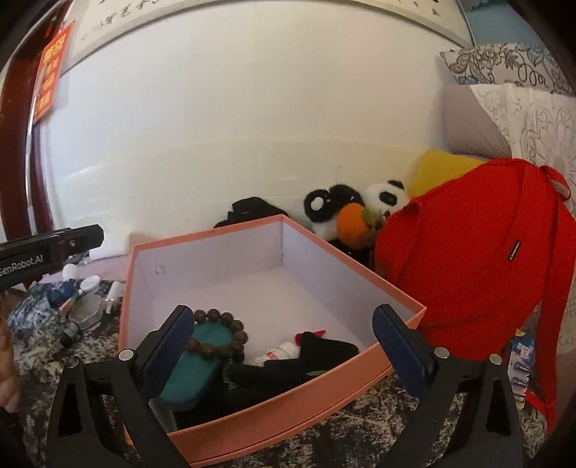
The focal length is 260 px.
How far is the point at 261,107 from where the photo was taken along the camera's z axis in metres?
0.537

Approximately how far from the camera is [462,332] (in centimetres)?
22.0

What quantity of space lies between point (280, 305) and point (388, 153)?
0.543 m

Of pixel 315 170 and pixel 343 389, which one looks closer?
pixel 343 389

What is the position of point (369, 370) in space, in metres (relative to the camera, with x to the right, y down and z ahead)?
(0.090, 0.131, 0.191)

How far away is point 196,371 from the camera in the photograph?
205 millimetres

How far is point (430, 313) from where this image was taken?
9.98 inches

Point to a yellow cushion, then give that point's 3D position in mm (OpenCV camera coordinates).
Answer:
[439,169], at (445, -204, 497)

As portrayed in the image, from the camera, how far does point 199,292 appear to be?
42.1 cm

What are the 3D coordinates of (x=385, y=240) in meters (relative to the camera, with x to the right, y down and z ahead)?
(0.173, -0.004, 0.351)

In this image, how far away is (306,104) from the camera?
537mm

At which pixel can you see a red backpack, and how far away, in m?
[468, 274], 0.235 m

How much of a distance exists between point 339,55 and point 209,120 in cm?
42.3

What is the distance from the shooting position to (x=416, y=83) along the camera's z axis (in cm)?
49.1

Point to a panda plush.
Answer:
[382, 202]

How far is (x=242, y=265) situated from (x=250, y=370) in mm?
272

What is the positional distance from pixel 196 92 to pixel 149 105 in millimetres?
157

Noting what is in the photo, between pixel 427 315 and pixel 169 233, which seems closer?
pixel 427 315

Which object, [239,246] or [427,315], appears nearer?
[427,315]

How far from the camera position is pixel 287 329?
34.6 cm
